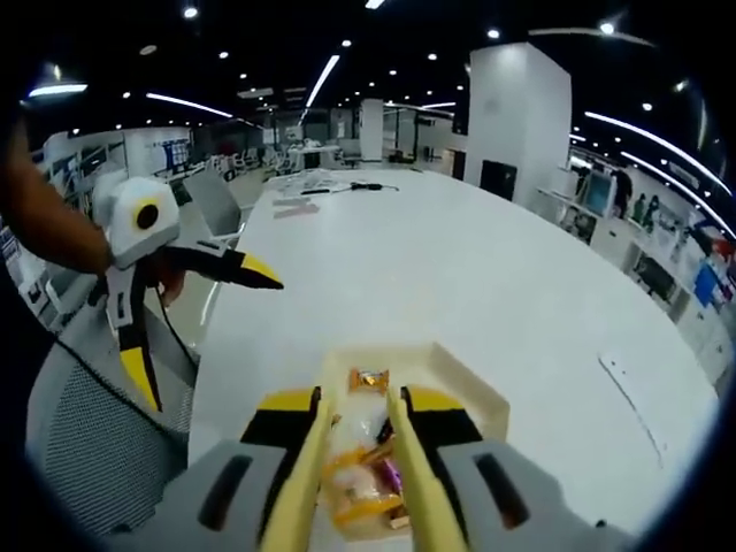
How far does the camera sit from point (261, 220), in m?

About 0.696 metres

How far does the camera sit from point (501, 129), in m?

About 2.065 metres

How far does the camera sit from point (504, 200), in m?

About 1.042 metres

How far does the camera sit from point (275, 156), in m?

About 5.247 metres

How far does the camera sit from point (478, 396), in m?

About 0.214 metres

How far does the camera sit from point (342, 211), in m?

About 0.747 metres

